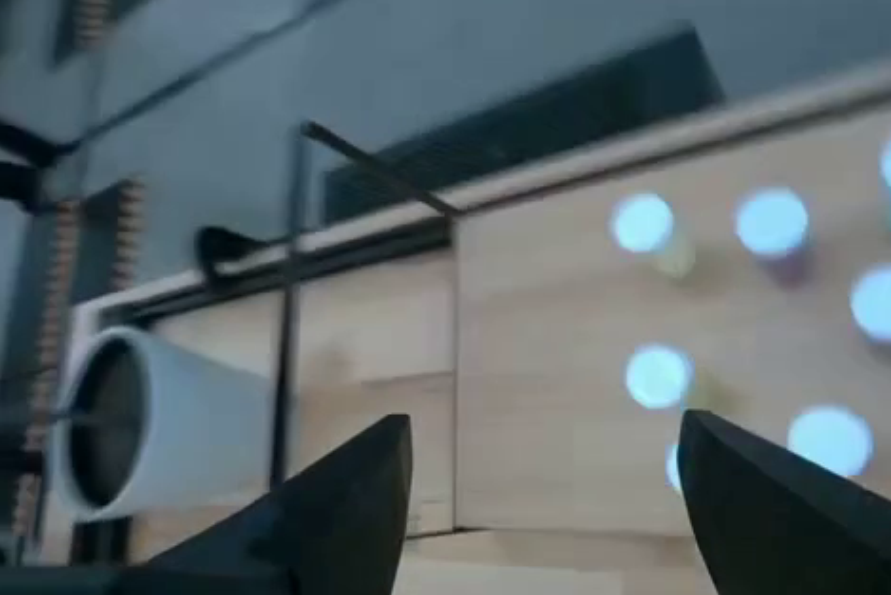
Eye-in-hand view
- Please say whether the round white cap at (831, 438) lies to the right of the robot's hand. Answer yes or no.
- Yes
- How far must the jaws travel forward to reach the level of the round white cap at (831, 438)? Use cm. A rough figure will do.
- About 10 centimetres
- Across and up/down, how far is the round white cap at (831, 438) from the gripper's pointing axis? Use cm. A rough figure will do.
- Right 11 centimetres, down 6 centimetres
